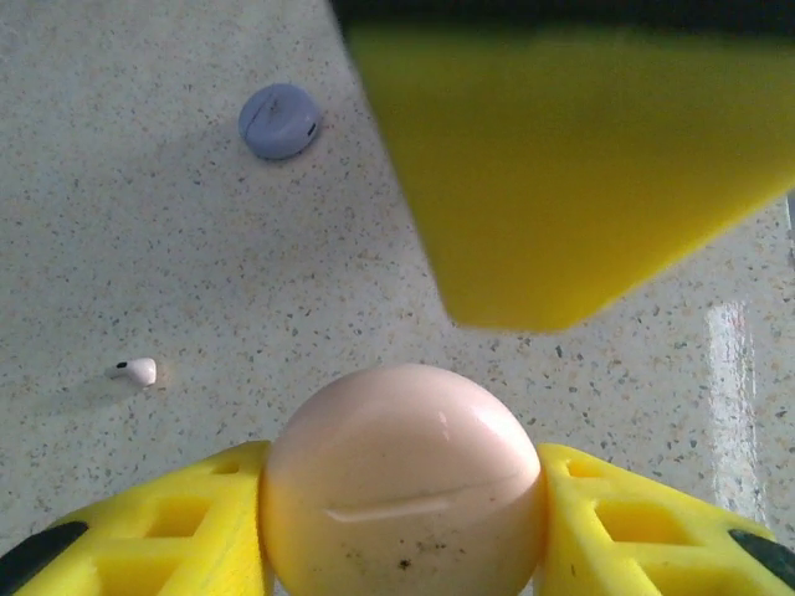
From the image, the width of the lilac round case at pixel (x=278, y=121) is estimated at 4.8 cm.
Measured from the camera, the round pale pink charging case at pixel (x=403, y=486) is 7.3 cm away.
As the crow flies, the round pale pink charging case at pixel (x=403, y=486) to the lilac round case at pixel (x=278, y=121) is 25.8 cm.
